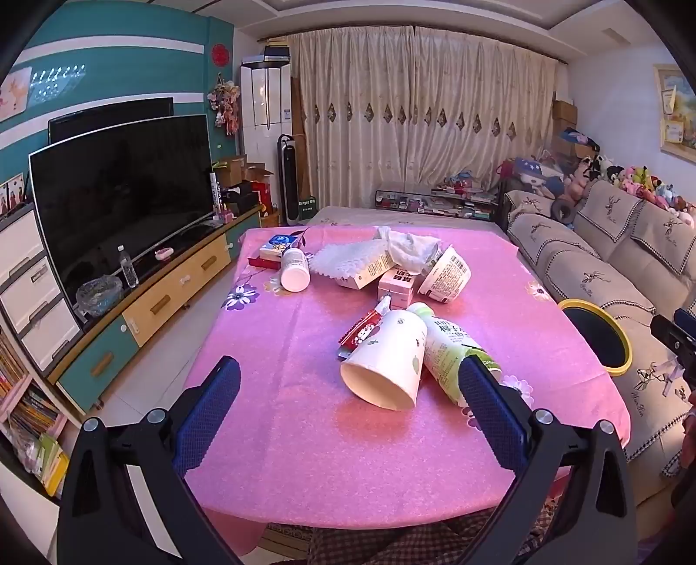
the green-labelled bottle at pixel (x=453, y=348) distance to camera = 0.248 metres
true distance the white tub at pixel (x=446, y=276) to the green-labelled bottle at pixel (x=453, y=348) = 0.142 metres
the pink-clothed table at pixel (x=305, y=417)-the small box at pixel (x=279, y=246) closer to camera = The pink-clothed table
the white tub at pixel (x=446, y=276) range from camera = 0.363 metres
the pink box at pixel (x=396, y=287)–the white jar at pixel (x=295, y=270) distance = 0.158 metres
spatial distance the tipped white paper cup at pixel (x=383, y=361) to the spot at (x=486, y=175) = 3.003 metres
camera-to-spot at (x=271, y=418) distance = 0.245 metres
